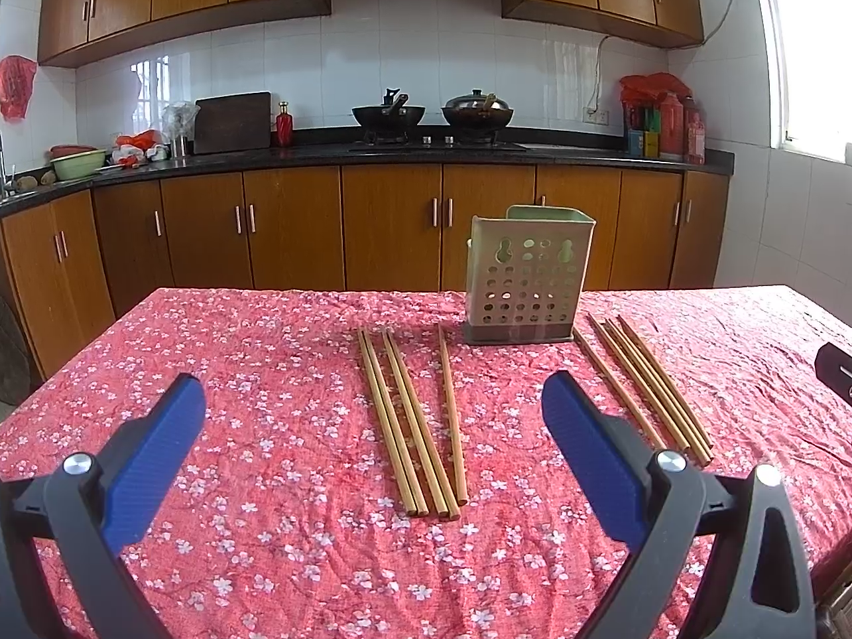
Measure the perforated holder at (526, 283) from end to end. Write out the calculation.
Physical span ≈ 15.7 cm
Opposite edges: (522, 344), (534, 205)
Span in the image = sqrt((534 - 522)^2 + (344 - 205)^2) = 140 px
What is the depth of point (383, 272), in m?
1.62
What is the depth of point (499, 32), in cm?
181.3
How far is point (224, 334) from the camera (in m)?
0.46
